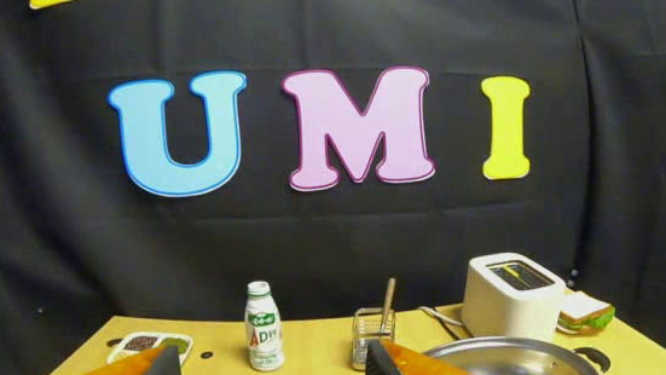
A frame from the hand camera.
The depth of the sandwich at (584, 312) is 620 mm.
The depth of the bottle at (261, 327) is 618 mm.
The depth of the point at (378, 198) is 909 mm.
The depth of the point at (392, 321) is 674 mm.
The depth of the point at (27, 125) is 719 mm.
The depth of the point at (99, 62) is 759 mm.
The range from the camera to the point at (45, 16) is 704 mm.
